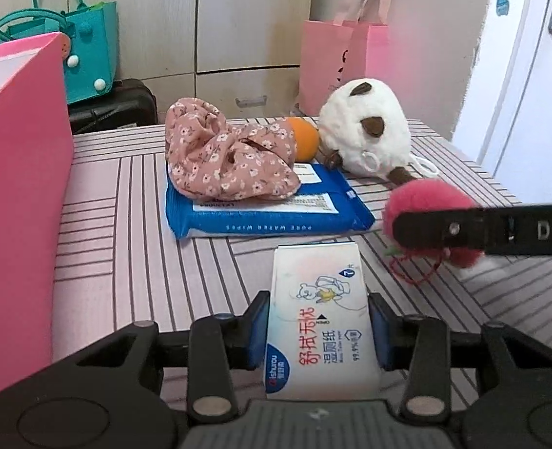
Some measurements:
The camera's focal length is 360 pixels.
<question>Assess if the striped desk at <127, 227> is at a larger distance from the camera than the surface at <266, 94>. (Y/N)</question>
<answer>N.</answer>
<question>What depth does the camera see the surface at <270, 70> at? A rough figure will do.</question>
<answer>Around 105 cm.</answer>
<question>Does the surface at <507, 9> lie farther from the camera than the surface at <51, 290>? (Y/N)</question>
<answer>Y.</answer>
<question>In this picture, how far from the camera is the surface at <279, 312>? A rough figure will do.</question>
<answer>Around 14 cm.</answer>
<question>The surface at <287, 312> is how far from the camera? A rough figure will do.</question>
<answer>Around 14 cm.</answer>
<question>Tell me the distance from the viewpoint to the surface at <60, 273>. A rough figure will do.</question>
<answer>Around 19 cm.</answer>
